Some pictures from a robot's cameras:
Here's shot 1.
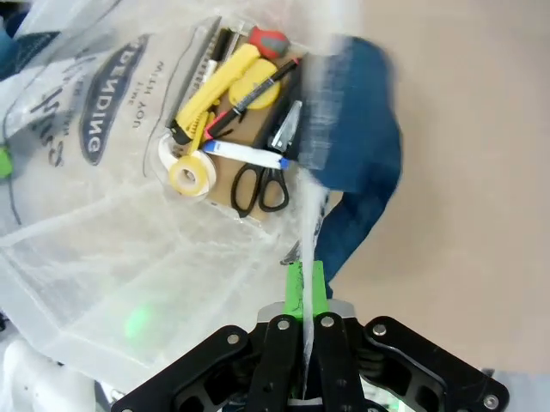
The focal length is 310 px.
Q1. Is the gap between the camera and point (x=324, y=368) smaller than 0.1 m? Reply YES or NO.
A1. YES.

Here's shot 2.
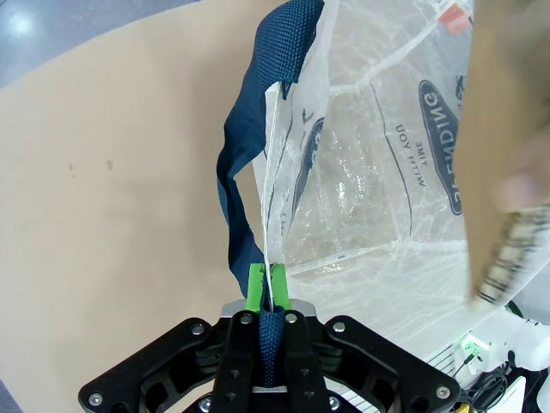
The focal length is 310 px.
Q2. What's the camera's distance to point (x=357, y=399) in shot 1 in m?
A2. 0.07

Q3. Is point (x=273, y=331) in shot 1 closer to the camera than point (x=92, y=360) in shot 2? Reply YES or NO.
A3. YES.

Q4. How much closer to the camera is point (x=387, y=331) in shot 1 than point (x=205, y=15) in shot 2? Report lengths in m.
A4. 0.24

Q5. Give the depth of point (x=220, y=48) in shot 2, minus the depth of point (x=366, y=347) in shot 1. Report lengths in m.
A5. 0.24

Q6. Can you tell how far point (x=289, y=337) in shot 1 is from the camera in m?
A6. 0.09

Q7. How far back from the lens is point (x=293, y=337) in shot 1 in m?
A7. 0.09

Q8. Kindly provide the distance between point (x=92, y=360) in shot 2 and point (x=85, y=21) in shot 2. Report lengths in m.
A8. 0.45

